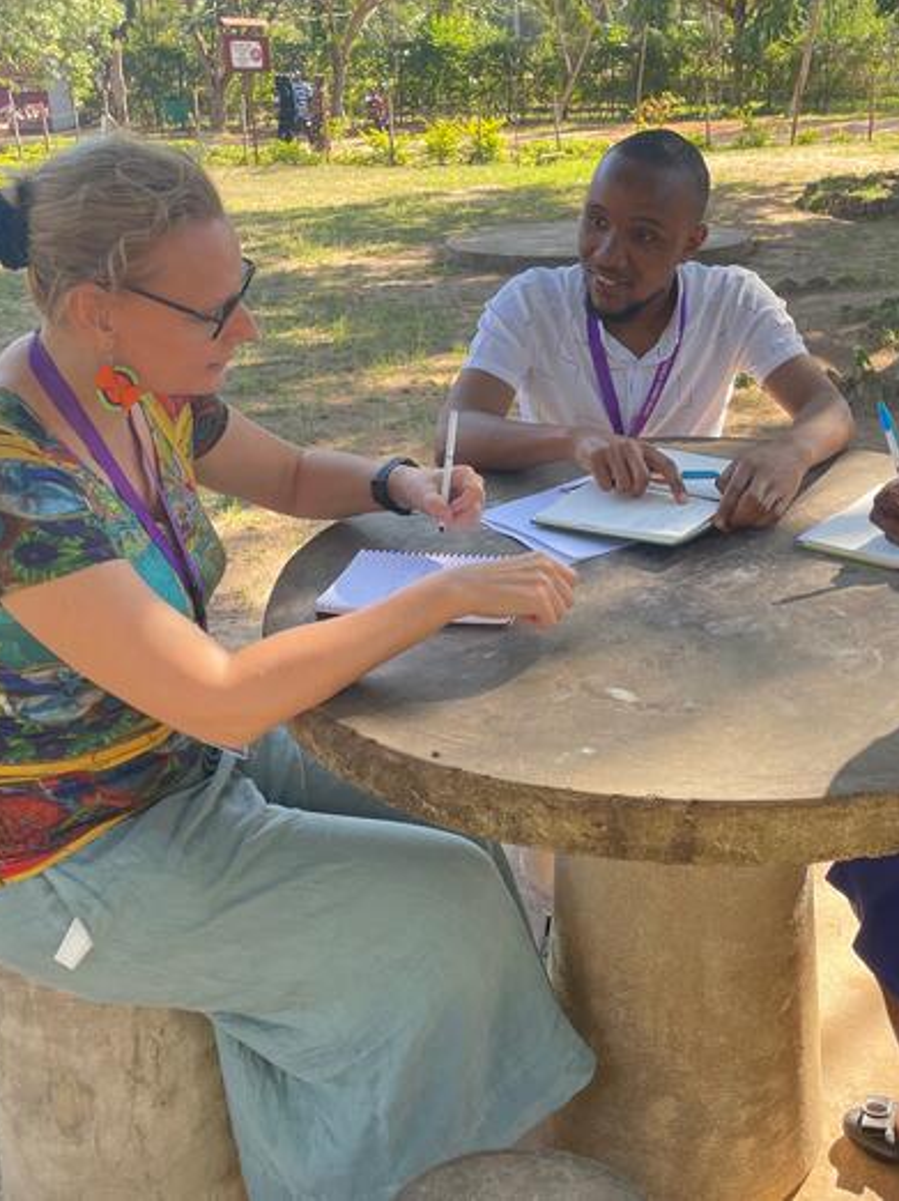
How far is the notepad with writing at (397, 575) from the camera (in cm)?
182.4
